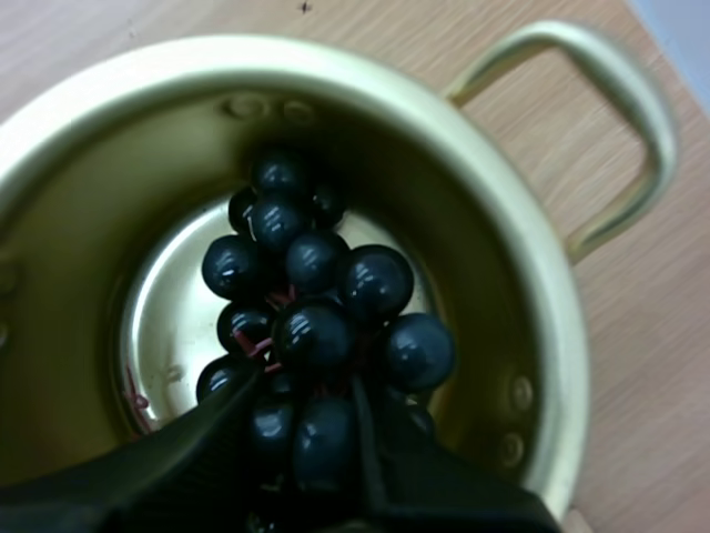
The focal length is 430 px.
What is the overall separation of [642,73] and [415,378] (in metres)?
0.17

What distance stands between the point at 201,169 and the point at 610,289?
0.17 meters

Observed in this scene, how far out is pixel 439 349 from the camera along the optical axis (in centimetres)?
10.5

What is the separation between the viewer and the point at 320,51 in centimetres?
10.1

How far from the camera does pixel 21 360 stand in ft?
0.41

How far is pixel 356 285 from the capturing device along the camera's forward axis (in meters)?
0.11

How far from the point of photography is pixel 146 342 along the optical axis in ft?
0.55

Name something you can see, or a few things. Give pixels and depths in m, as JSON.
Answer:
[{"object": "grapes", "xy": [316, 323], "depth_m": 0.105}, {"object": "pot", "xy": [531, 334], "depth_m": 0.106}]

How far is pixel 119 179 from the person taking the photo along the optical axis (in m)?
0.13

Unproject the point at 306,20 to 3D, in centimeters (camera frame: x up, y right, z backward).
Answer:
(10.4, -2.1, -17.7)

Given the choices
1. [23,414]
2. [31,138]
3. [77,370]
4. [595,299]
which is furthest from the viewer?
[595,299]

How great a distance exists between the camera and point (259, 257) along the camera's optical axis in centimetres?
12.6

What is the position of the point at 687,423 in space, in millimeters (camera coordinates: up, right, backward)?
(-64, 137, -177)

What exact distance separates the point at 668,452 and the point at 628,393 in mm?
29

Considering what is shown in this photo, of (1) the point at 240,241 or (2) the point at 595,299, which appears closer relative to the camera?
(1) the point at 240,241

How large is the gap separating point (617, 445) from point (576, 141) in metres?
0.13

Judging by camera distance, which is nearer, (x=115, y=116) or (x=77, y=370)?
(x=115, y=116)

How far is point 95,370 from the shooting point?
156 millimetres
